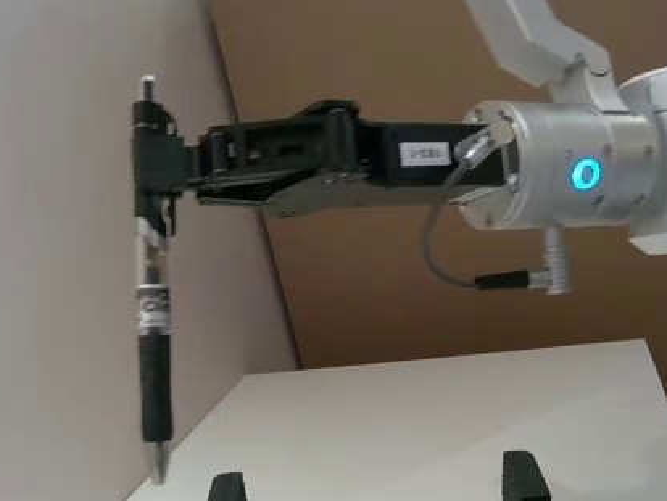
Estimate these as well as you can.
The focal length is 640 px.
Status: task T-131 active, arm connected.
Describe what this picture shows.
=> A silver robot arm with a black gripper holds a pen upright near a pale wall, with a white surface below and a brown background behind.
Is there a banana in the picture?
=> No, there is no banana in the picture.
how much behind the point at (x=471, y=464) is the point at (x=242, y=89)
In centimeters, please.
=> ~29.4cm
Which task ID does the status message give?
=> Task T-131
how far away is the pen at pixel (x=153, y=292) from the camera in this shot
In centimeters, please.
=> ~22.6cm
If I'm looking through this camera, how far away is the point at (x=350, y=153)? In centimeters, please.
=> ~22.2cm
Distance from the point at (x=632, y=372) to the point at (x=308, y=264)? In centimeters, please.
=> ~44.7cm
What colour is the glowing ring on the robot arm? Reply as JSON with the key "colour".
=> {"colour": "blue"}
